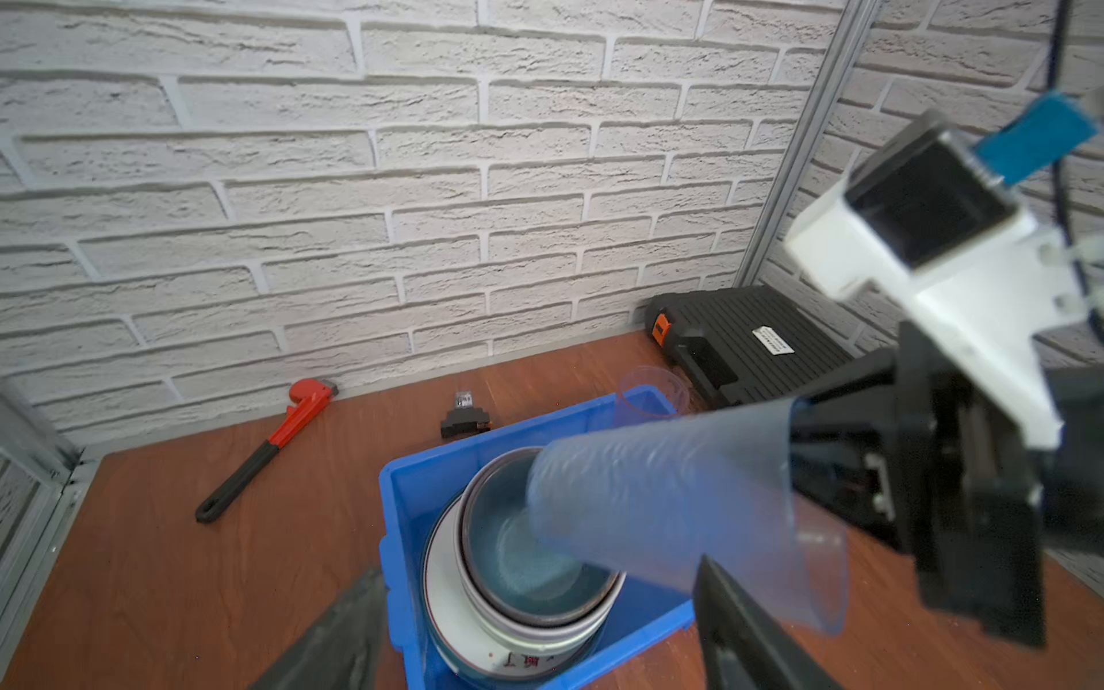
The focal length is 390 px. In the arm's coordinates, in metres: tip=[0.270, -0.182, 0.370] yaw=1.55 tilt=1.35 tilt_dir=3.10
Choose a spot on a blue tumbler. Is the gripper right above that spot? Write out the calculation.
Blue tumbler: at (657, 496)
Where the gripper would land: below the picture
Offset right in the picture ≈ 0.056 m
Offset up in the picture ≈ 0.054 m
Picture right, in the arm's axes = (cos(yaw), sin(yaw)) = (cos(1.55), sin(1.55)) = (0.021, 1.000)
Picture up, in the arm's axes = (-sin(yaw), cos(yaw)) = (-1.000, 0.021)
Move = offset right * picture right + offset up * picture up = 0.056 * (0.021, 1.000) + 0.054 * (-1.000, 0.021) = (-0.053, 0.057) m
Target = tip + move = (0.270, -0.182) + (-0.053, 0.057) = (0.217, -0.125) m
Distance to move = sqrt((-0.053)^2 + 0.057^2) = 0.078 m
Lined up (within 0.02 m)? 0.078 >= 0.02, so no
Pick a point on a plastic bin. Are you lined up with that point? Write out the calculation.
Plastic bin: at (403, 525)
Where the gripper would land: below the picture
Offset right in the picture ≈ -0.120 m
Offset up in the picture ≈ 0.171 m
Picture right, in the arm's axes = (cos(yaw), sin(yaw)) = (cos(1.55), sin(1.55)) = (0.021, 1.000)
Picture up, in the arm's axes = (-sin(yaw), cos(yaw)) = (-1.000, 0.021)
Move = offset right * picture right + offset up * picture up = -0.120 * (0.021, 1.000) + 0.171 * (-1.000, 0.021) = (-0.174, -0.116) m
Target = tip + move = (0.270, -0.182) + (-0.174, -0.116) = (0.096, -0.298) m
Distance to move = sqrt((-0.174)^2 + (-0.116)^2) = 0.209 m
Lined up (within 0.02 m)? 0.209 >= 0.02, so no
